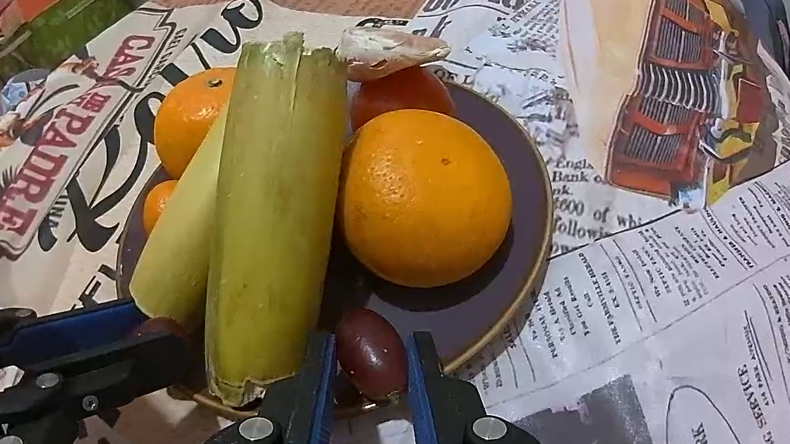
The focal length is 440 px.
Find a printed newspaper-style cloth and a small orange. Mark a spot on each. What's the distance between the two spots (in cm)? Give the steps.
Printed newspaper-style cloth: at (718, 319), depth ≈ 12.6 cm
Small orange: at (423, 188), depth ≈ 13.1 cm
Offset across the image ≈ 12.6 cm
Depth offset = 13.1 - 12.6 = 0.5 cm
Total distance = √(offset across the image² + depth offset²) = √(12.6² + 0.5²) = 12.6 cm
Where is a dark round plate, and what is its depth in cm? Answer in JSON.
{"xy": [467, 313], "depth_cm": 14.1}
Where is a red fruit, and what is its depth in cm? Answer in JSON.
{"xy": [408, 90], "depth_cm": 17.2}
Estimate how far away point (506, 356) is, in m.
0.14
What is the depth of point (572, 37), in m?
0.25
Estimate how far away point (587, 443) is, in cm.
12.0
